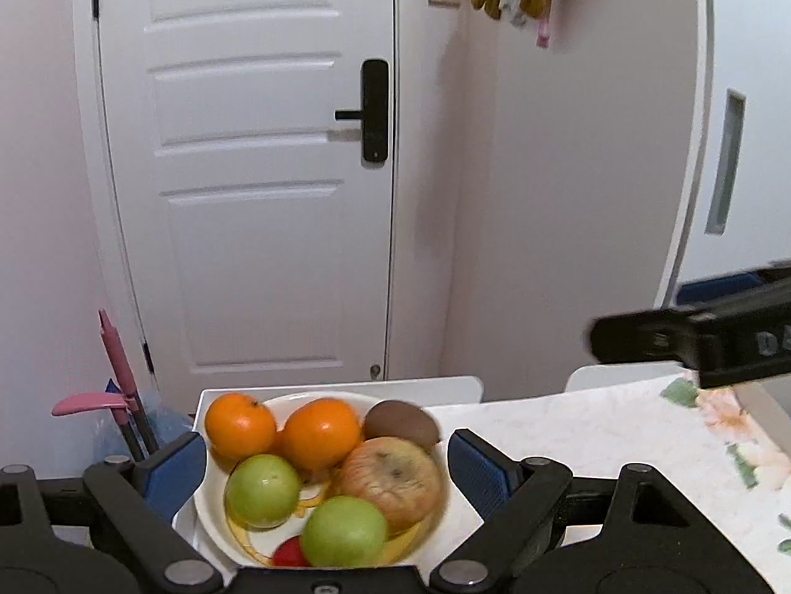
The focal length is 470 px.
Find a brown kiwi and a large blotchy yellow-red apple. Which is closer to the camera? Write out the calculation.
Brown kiwi: pixel (402, 422), depth ≈ 36.5 cm
Large blotchy yellow-red apple: pixel (390, 480), depth ≈ 30.2 cm
Depths: 30.2 < 36.5
Closer: large blotchy yellow-red apple
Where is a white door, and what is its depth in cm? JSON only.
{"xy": [246, 150], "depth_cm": 114.3}
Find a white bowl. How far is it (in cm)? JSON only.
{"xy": [216, 531], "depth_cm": 29.5}
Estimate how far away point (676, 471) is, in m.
0.359
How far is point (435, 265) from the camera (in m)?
1.356
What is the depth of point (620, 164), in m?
0.550
